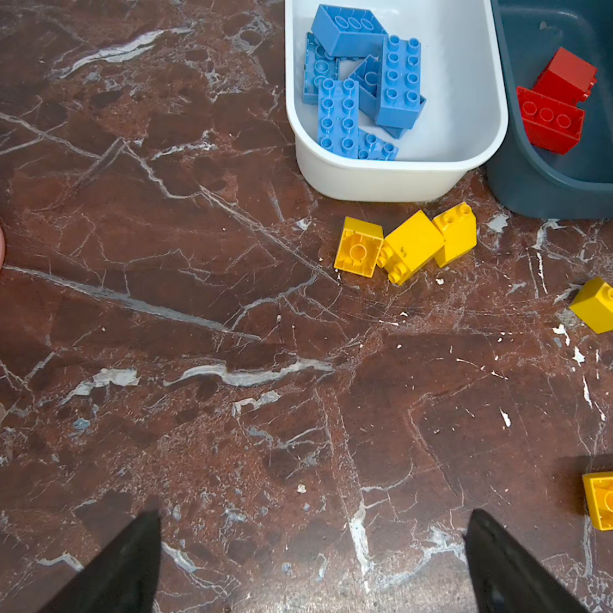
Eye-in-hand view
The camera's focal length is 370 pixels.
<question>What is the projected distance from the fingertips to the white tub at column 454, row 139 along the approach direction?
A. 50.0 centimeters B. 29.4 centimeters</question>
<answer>B.</answer>
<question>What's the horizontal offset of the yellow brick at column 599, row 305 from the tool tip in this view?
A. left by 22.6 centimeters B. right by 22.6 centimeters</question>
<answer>B.</answer>
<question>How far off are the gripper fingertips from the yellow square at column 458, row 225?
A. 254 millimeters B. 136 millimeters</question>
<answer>A.</answer>
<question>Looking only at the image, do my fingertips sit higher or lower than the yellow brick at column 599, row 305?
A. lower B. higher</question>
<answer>A.</answer>
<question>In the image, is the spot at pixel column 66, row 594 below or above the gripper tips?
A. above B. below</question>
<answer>B.</answer>
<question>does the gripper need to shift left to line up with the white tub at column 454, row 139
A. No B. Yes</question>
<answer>A.</answer>
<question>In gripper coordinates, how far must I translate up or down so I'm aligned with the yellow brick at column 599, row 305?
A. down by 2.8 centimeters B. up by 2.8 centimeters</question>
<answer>A.</answer>
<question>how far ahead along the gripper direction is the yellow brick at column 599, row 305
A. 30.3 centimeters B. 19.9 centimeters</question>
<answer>B.</answer>
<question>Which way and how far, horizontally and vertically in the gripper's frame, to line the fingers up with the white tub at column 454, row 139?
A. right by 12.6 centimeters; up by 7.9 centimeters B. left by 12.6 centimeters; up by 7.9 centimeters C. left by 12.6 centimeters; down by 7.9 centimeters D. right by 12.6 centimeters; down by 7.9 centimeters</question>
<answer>A.</answer>
